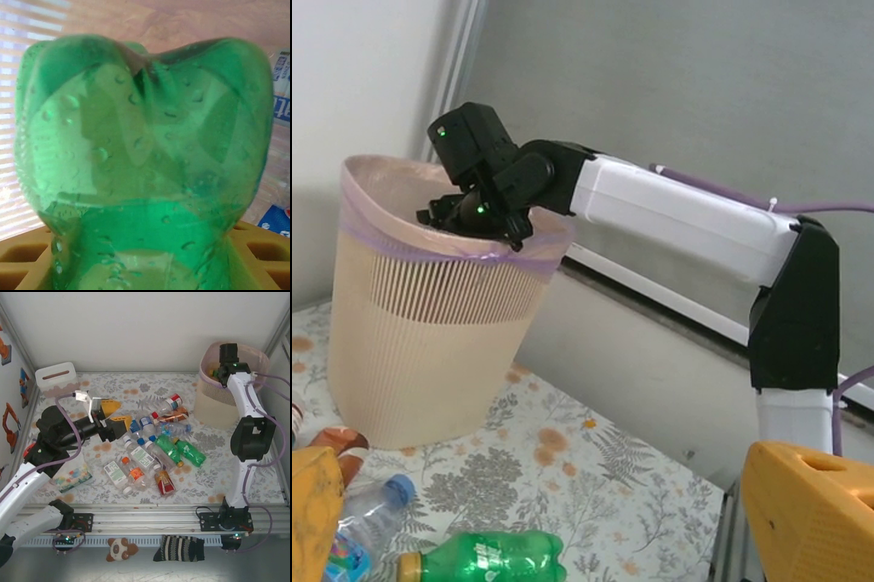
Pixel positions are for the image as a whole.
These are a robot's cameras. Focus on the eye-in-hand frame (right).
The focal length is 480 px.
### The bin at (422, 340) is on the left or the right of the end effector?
Left

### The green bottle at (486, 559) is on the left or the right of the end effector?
Left

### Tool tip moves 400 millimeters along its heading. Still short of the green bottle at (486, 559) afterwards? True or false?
False

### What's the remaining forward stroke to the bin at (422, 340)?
Approx. 14.4 inches

